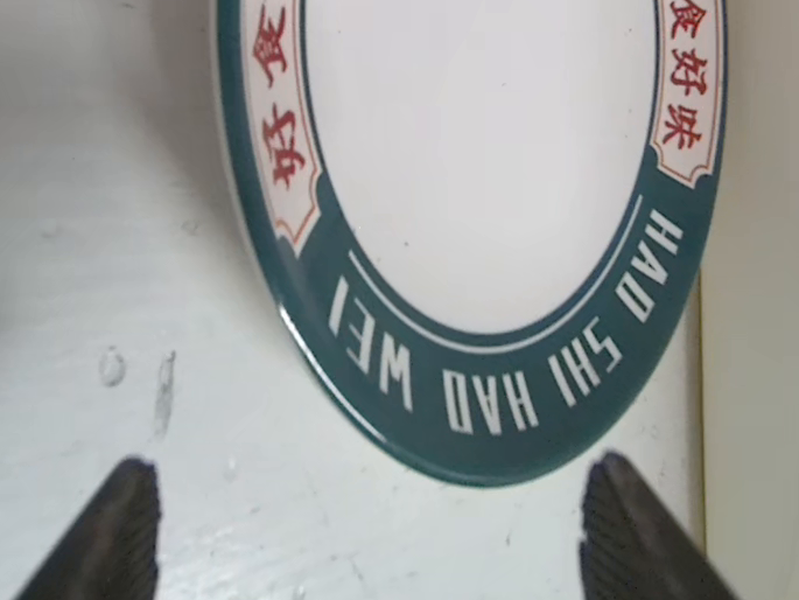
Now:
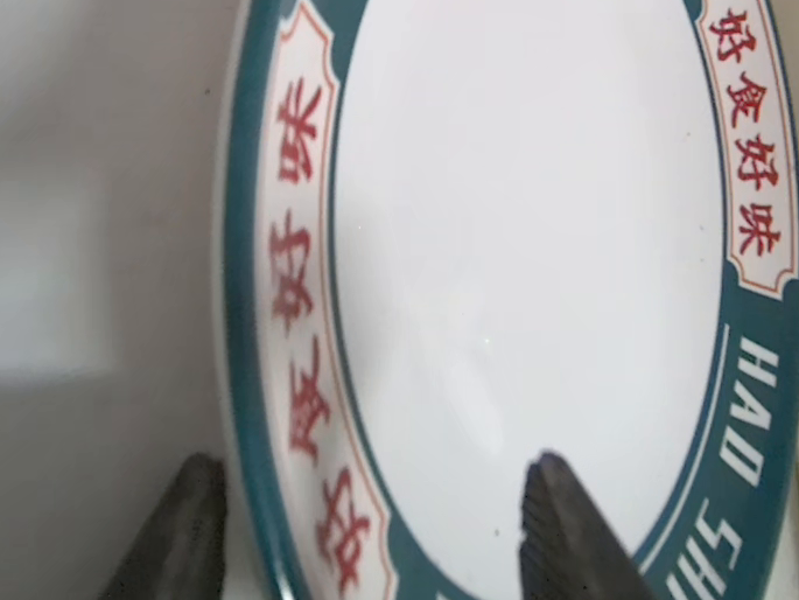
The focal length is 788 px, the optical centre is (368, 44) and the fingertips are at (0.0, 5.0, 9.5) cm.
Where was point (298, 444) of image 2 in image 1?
[260, 66]
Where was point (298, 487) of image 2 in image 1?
[256, 97]
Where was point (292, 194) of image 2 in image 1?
out of view
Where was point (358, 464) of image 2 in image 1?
[303, 117]
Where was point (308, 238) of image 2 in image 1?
out of view
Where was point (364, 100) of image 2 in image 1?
out of view
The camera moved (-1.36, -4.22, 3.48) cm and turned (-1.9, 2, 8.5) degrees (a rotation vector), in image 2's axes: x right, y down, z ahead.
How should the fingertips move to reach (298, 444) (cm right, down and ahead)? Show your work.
Match in image 1: (260, 66)
Lens distortion: small
Without the rotation = (260, 66) rotated by (1.9, -2, -8.5) degrees = (235, 58)
Shift in y = 58 - 444 = -386 px
Pixels from centre = 58 - 44 = 14 px
Depth = (focal length * move down - pixels from centre * move ahead) / shift = (788 * (-4.22) - 14 * 3.48) / (-386) = (-3325.36 - 48.72) / (-386) = -3374.08 / (-386) = 8.7 cm
Right of the camera ≈ -0.8 cm
Down from the camera ≈ 4.2 cm
Offset = (right, down, depth) - fingertips = (-0.8, 4.2, 8.7) - (0.0, 5.0, 9.5) = (-0.8, -0.8, -0.8) cm
Would the fingertips close on that exact spot? maybe
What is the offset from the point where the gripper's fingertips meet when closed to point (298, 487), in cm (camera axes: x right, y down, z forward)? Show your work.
Match in image 1: (256, 97)
Lens distortion: small
Without the rotation = (256, 97) rotated by (1.9, -2, -8.5) degrees = (235, 89)
Shift in y = 89 - 487 = -398 px
Pixels from centre = 89 - 44 = 45 px
Depth = (focal length * move down - pixels from centre * move ahead) / shift = (788 * (-4.22) - 45 * 3.48) / (-398) = (-3325.36 - 156.6) / (-398) = -3481.96 / (-398) = 8.7 cm
Right of the camera ≈ -0.8 cm
Down from the camera ≈ 4.6 cm
Offset = (right, down, depth) - fingertips = (-0.8, 4.6, 8.7) - (0.0, 5.0, 9.5) = (-0.8, -0.4, -0.8) cm
Would the fingertips close on that exact spot? yes
